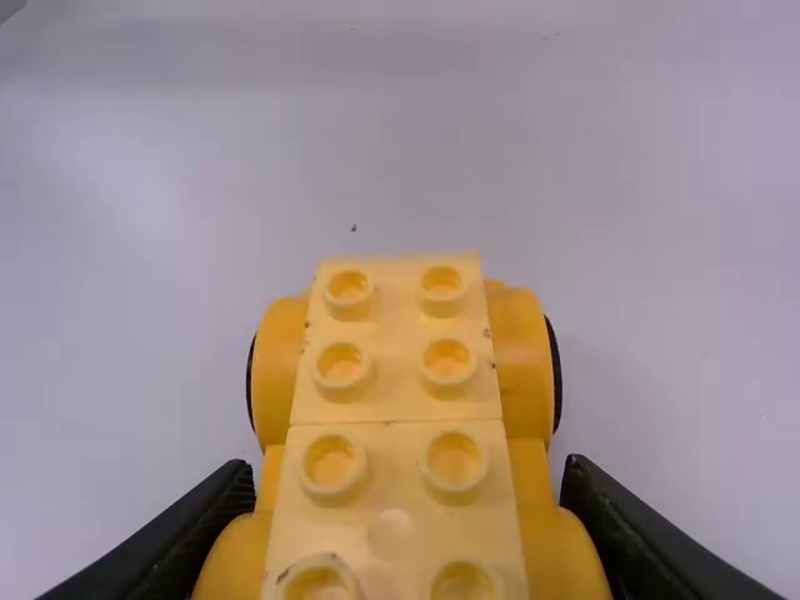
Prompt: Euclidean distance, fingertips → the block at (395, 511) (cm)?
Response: 3

